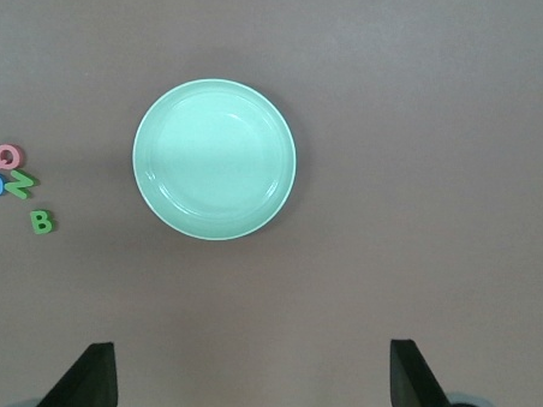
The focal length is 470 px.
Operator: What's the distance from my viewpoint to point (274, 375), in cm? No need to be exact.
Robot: about 66 cm
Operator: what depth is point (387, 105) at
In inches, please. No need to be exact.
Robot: about 22 in
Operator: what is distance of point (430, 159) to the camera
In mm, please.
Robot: about 578 mm
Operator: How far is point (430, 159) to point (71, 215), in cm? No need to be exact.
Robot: about 47 cm
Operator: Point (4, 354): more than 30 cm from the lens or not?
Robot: yes
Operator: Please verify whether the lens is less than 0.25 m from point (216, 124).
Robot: no
